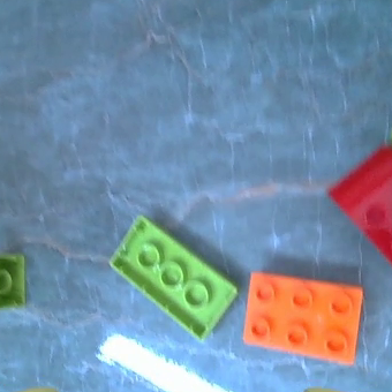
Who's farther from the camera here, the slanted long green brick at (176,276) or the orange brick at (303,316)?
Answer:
slanted long green brick
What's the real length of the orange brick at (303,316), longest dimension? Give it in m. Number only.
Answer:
0.047
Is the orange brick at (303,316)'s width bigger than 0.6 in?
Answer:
yes
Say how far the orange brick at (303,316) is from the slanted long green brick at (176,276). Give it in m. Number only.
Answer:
0.066
